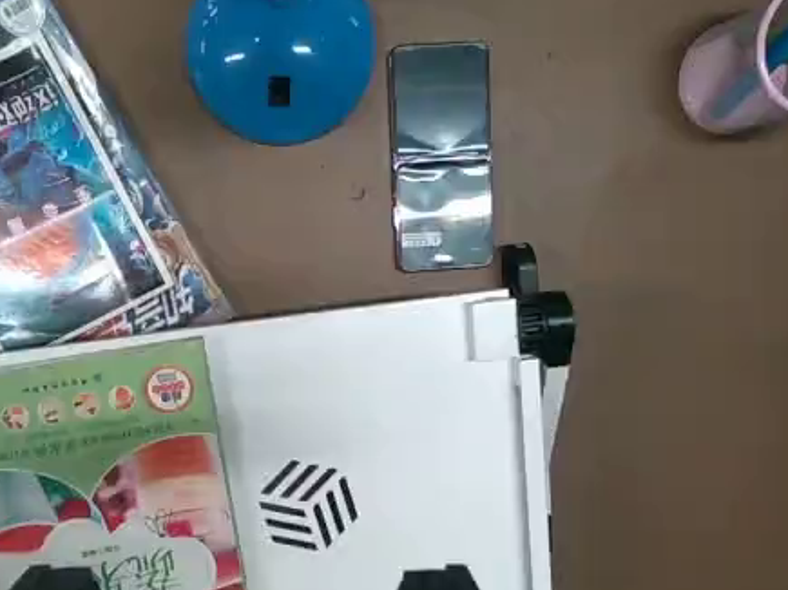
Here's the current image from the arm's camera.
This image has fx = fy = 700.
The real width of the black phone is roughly 3.0 inches.
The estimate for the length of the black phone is 6.6 inches.
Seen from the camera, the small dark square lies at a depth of 19.5 inches.
